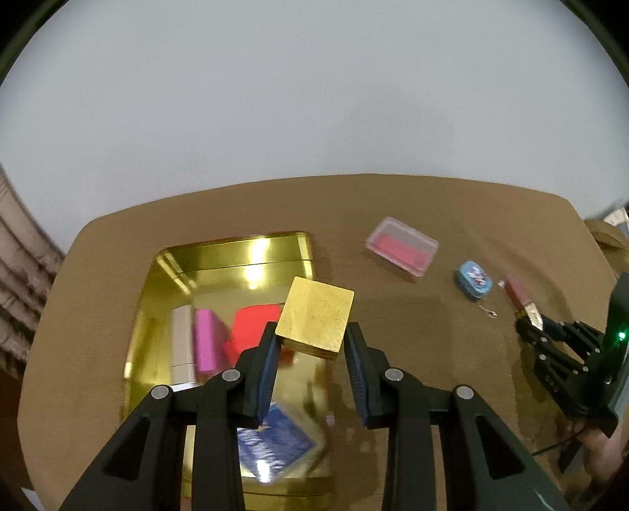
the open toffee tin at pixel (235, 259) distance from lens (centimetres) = 26
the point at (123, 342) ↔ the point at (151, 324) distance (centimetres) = 7
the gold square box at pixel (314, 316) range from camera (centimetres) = 11
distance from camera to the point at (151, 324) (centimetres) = 20
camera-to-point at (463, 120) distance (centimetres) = 25
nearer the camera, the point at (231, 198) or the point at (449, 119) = point at (449, 119)
